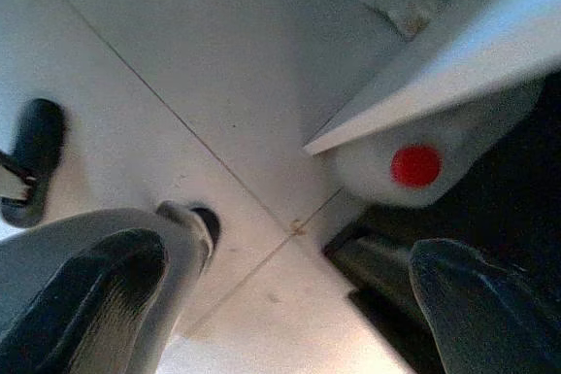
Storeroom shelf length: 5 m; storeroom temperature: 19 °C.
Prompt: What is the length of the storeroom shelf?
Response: The storeroom shelf is 5 m long.

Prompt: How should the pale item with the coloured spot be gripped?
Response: Gently, without squeezing hard

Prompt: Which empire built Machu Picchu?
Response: The Inca Empire

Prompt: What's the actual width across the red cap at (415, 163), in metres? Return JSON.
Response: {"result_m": 0.048}

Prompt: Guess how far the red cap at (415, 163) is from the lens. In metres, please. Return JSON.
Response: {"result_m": 0.382}

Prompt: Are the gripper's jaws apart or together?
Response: Apart

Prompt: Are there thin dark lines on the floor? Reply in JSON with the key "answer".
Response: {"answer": "yes"}

